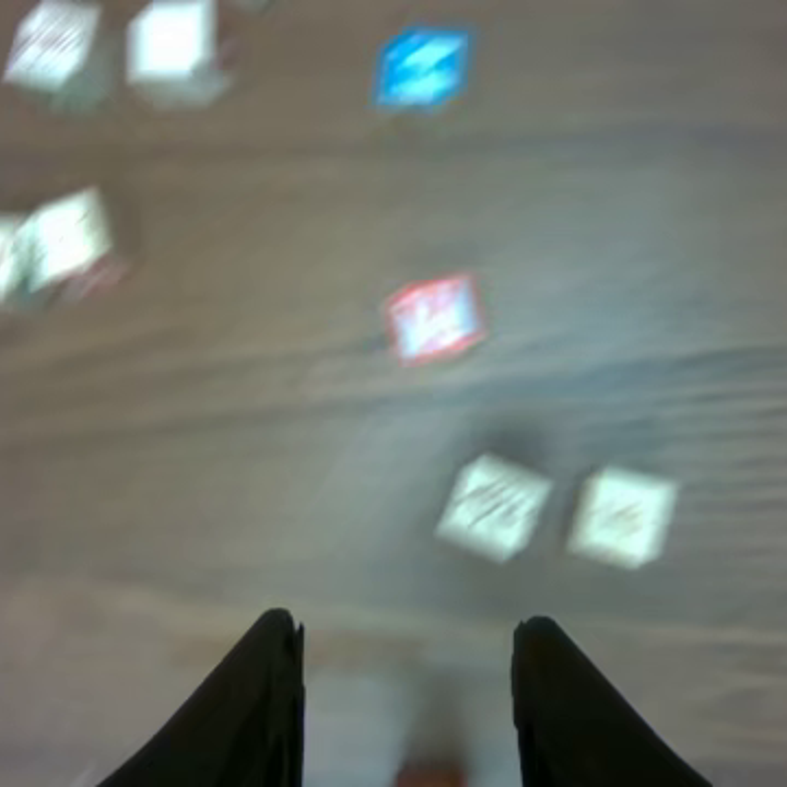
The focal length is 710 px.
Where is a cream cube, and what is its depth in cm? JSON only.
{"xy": [499, 492], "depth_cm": 27.7}
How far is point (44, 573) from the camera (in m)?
0.326
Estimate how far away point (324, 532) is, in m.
0.314
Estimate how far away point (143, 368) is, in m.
0.330
